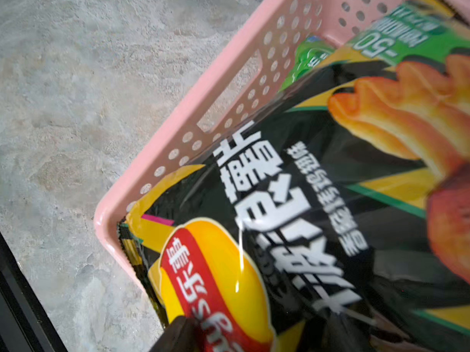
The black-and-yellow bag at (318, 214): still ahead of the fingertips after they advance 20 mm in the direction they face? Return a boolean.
false

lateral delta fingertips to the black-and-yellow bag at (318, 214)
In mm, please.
About 20 mm to the right.

